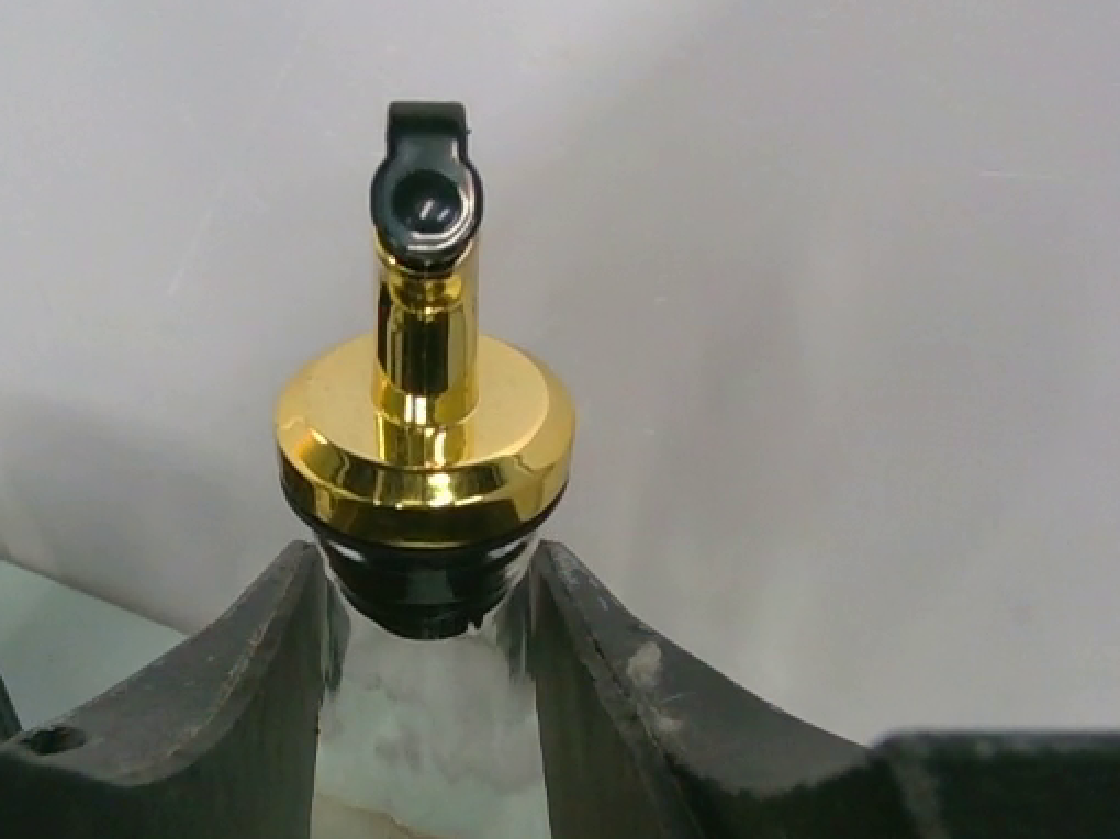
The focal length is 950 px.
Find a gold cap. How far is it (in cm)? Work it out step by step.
Location: (422, 416)
Endpoints: (426, 104), (426, 547)
Size in the image = 547 − 104 = 443 px
True size ≈ 4.6 cm
Distance = focal length × true size / size in the image = 950 × 4.6 / 443 = 9.9 cm
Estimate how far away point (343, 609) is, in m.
0.122
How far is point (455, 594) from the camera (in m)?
0.113
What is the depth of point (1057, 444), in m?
0.323
